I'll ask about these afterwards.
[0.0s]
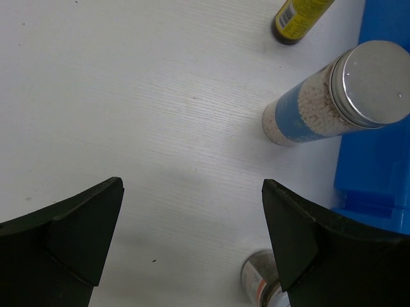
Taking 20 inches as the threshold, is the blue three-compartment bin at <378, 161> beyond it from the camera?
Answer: no
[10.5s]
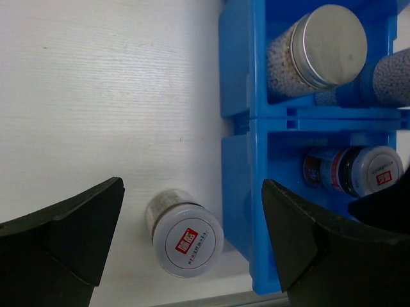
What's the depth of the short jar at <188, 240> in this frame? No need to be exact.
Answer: 8 inches
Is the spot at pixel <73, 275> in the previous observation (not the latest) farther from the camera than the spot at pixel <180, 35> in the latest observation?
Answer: no
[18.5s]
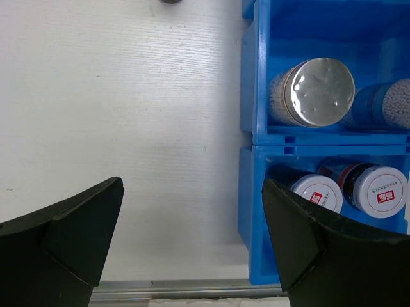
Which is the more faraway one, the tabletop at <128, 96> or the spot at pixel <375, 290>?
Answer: the tabletop at <128, 96>
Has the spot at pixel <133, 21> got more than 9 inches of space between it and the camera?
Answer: yes
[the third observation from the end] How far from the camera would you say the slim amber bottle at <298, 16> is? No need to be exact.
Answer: 10 inches
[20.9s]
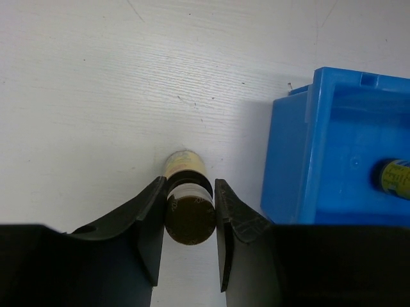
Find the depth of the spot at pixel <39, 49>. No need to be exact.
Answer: 10 inches
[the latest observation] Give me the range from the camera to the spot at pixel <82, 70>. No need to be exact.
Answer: 10 inches
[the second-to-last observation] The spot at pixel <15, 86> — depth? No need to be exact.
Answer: 13 inches
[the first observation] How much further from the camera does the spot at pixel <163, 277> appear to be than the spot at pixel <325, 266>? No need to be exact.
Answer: 8 inches
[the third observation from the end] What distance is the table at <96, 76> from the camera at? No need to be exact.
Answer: 11 inches
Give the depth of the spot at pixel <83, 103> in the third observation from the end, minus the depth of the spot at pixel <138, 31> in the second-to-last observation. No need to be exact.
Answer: -2 inches
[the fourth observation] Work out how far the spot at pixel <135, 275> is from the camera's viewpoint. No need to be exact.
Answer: 3 inches
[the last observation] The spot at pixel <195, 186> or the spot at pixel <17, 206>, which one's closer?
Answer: the spot at pixel <195, 186>
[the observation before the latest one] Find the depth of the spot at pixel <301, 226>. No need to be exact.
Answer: 4 inches
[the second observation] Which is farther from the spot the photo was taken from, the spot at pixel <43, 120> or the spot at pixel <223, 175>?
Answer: the spot at pixel <223, 175>
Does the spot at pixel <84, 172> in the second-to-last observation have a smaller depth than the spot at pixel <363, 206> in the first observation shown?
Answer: no
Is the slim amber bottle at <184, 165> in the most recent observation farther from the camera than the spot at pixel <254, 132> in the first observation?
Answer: no
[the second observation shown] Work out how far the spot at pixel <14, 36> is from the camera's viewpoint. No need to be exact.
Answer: 10 inches
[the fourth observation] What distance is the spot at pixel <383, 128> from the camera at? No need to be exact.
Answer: 12 inches
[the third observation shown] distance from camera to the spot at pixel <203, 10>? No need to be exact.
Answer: 13 inches
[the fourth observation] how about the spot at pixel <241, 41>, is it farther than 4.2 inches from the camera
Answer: yes
